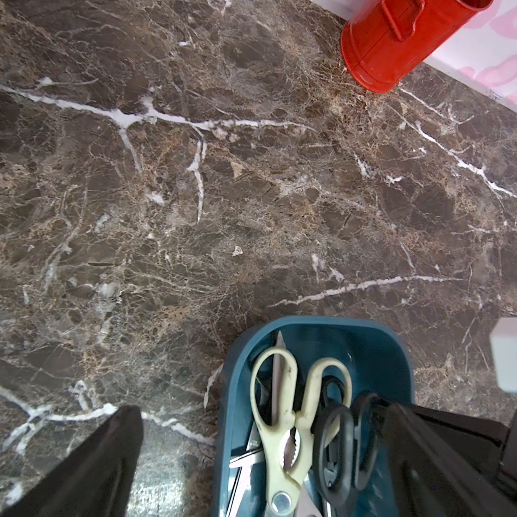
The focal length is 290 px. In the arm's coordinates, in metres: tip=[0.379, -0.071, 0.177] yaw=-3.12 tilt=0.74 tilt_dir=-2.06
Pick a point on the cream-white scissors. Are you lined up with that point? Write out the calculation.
Cream-white scissors: pixel (284, 480)
Spot straight below the gripper: (182, 353)
Gap right in the image ≈ 0.080 m
Gap up in the image ≈ -0.093 m
Image right, in the arm's axes = (cos(yaw), sin(yaw)) = (cos(-3.12), sin(-3.12)) = (-1.000, -0.022)
Image up, in the arm's axes = (-sin(yaw), cos(yaw)) = (0.022, -1.000)
Move = gap right × image right + gap up × image up = 0.080 × (-1.000, -0.022) + (-0.093) × (0.022, -1.000) = (-0.082, 0.091) m
New position = tip + move = (0.379, -0.071) + (-0.082, 0.091) = (0.297, 0.020) m
Length of the move = √((-0.082)² + 0.091²) = 0.122 m
Lined up (within 0.02 m)? 0.122 ≥ 0.02, so no
